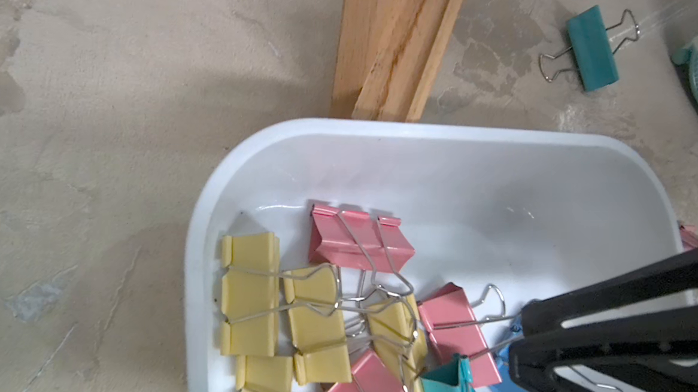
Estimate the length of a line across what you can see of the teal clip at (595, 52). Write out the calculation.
Real size: about 4.5 cm
Edges: (567, 27), (617, 71)
Apparent size = sqrt((617 - 567)^2 + (71 - 27)^2) = 67 px
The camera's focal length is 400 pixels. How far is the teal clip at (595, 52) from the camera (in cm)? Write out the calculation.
Depth = focal length * real size / apparent size = 400 * 4.5 / 67 = 26.9 cm
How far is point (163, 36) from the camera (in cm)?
19.5
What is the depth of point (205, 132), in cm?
19.5
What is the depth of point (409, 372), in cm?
19.4
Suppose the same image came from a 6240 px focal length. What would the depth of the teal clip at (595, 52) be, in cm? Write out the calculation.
Depth = focal length * real size / apparent size = 6240 * 4.5 / 67 = 419.1 cm
